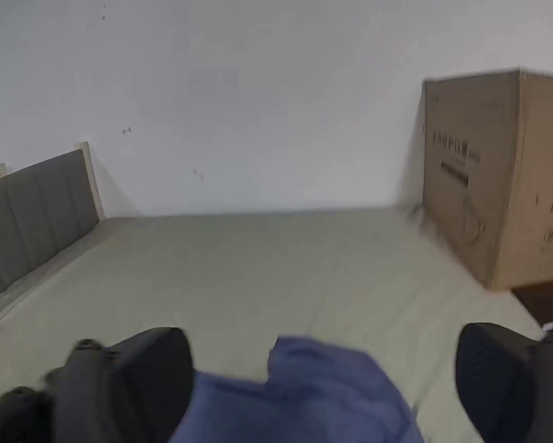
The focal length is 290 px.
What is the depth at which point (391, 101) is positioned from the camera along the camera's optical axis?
0.97 meters

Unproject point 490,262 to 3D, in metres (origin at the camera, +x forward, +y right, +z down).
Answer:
(0.545, 0.488, 0.104)

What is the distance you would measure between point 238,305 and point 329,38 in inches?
36.90

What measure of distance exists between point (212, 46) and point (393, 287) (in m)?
1.05

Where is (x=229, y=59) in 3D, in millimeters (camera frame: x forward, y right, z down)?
(1000, -198, -612)

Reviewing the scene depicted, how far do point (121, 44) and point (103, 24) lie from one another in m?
0.17

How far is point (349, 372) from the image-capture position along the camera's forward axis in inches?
16.84

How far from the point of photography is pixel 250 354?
0.51 metres

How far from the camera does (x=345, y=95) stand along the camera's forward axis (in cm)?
99.2

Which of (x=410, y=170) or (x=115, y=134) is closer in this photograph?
(x=410, y=170)

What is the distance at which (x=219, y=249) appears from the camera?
926 mm

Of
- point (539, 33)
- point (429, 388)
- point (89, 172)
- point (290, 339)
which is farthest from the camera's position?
point (89, 172)

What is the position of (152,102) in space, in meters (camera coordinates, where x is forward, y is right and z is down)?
(1.113, -0.540, -0.487)

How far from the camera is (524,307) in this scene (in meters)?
0.47

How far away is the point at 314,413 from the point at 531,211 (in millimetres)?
581

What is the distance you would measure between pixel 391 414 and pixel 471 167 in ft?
2.03

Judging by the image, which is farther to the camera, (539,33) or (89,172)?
(89,172)

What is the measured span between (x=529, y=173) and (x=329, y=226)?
66.6 cm

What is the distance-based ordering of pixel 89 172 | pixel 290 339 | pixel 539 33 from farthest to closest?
pixel 89 172
pixel 539 33
pixel 290 339

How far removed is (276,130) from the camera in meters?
1.08

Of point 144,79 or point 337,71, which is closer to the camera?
point 337,71

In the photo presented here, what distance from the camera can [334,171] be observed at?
3.653ft

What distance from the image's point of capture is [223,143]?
113.8cm
